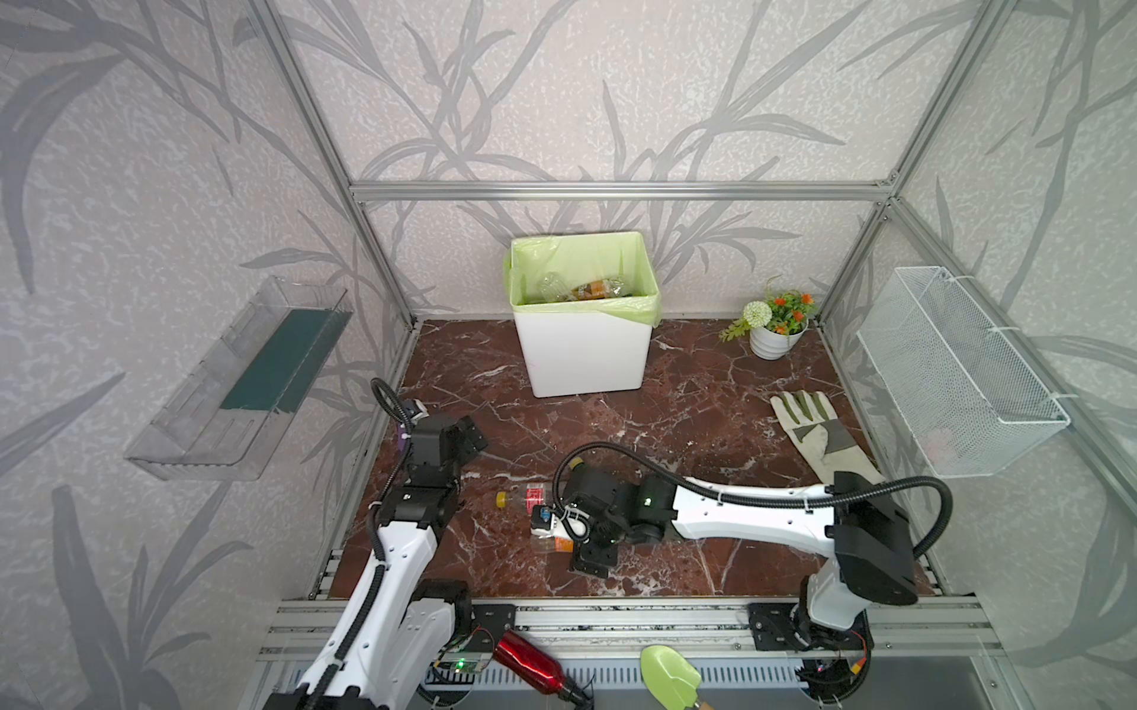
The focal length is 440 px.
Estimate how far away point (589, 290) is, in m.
1.034
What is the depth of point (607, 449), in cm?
63.5
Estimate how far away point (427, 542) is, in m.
0.536
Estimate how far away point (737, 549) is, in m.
0.841
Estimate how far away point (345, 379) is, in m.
0.992
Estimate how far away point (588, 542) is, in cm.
67.0
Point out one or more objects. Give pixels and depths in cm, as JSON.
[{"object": "white pot with flowers", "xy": [771, 325], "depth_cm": 104.7}]
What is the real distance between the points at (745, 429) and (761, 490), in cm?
53.7
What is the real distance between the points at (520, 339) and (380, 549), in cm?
47.9
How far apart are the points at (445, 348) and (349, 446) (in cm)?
32.8
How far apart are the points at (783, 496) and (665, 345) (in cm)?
72.3
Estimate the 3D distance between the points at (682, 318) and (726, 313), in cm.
14.2
